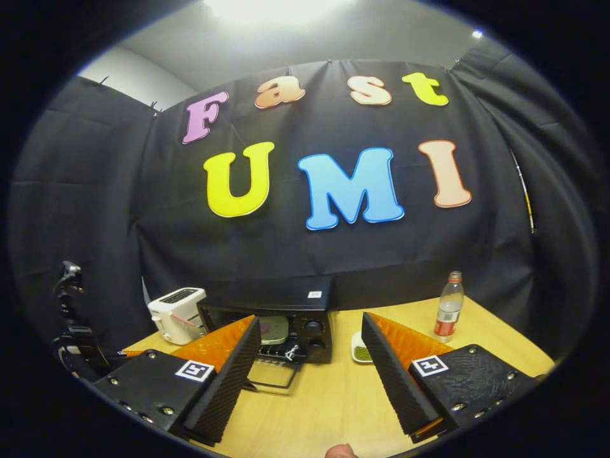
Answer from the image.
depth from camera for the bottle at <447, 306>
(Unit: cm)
34.3
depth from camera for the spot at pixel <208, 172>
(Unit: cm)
78.1
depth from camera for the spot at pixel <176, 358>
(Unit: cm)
6.3
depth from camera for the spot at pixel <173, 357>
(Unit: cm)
6.3
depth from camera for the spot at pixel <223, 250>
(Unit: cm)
77.2
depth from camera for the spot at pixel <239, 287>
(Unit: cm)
55.0
